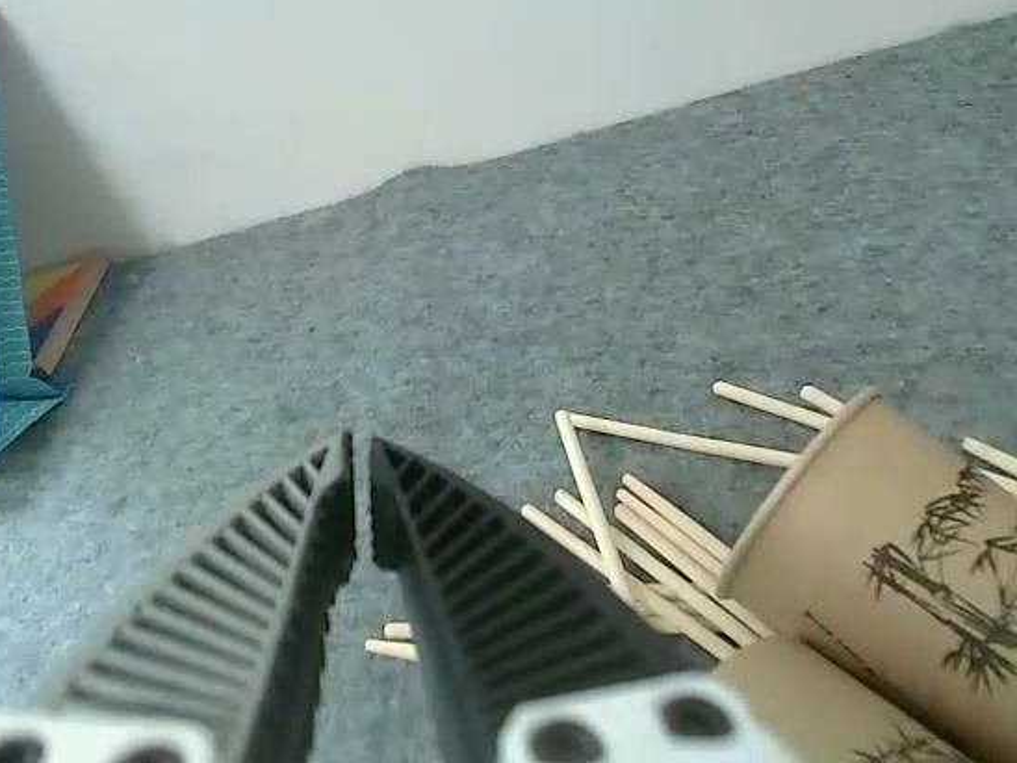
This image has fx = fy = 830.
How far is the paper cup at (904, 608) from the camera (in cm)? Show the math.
Actual span ≈ 5.9 cm
Opposite edges: (857, 679), (989, 481)
Span in the image = √((989 − 857)² + (679 − 481)²) = 238 px
Depth = focal length × actual span / span in the image = 830 × 5.9 / 238 = 20.6 cm
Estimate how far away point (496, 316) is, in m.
0.424
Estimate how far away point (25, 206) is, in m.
0.564
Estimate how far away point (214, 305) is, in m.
0.517
